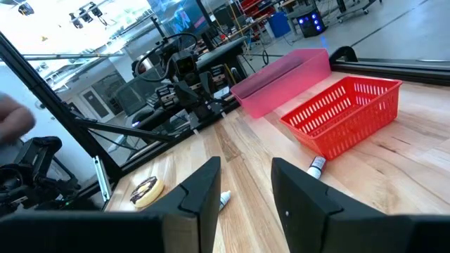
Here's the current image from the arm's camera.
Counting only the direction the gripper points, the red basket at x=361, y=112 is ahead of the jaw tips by 20.9 cm.
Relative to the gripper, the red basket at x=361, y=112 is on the right.
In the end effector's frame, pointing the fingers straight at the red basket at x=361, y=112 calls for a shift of 18.0 cm right and 3.5 cm down.
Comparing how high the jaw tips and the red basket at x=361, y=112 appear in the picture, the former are lower.
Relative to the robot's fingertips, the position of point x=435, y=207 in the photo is lower.
